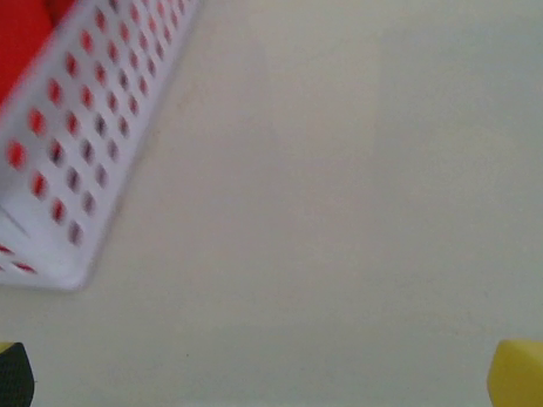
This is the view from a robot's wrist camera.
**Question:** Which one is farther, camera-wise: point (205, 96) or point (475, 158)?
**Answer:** point (205, 96)

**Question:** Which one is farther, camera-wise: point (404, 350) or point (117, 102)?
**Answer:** point (117, 102)

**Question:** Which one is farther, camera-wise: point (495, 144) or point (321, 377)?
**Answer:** point (495, 144)

